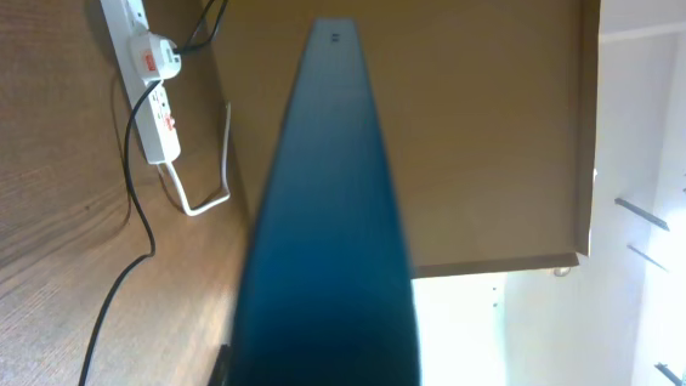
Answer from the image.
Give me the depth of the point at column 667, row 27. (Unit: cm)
roughly 231.4 cm

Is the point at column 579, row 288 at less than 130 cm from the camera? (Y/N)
N

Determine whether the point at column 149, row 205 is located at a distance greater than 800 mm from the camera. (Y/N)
N

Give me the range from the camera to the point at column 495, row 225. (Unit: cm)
roughly 92.1 cm

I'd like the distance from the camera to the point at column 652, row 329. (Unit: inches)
roughly 123.3 in

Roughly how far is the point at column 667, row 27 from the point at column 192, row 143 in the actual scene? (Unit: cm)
roughly 285.0 cm

